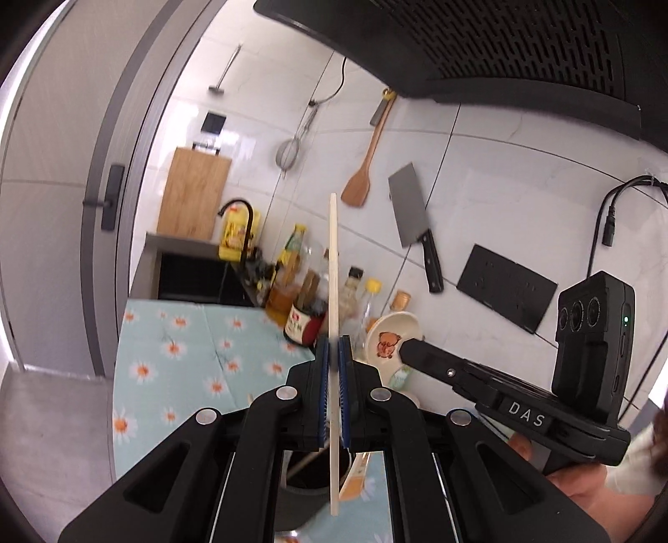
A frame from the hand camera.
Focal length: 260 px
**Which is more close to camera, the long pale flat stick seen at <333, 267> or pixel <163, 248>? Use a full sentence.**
In the depth comparison of the long pale flat stick seen at <333, 267> and pixel <163, 248>, the closer one is the long pale flat stick seen at <333, 267>.

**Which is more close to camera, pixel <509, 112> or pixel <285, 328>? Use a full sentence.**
In the depth comparison of pixel <509, 112> and pixel <285, 328>, the closer one is pixel <509, 112>.

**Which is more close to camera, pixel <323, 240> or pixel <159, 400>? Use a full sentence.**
In the depth comparison of pixel <323, 240> and pixel <159, 400>, the closer one is pixel <159, 400>.

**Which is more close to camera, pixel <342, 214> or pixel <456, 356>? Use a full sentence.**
In the depth comparison of pixel <342, 214> and pixel <456, 356>, the closer one is pixel <456, 356>.

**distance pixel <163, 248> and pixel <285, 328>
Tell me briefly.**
The 3D distance between pixel <163, 248> and pixel <285, 328> comes to 67.0cm.

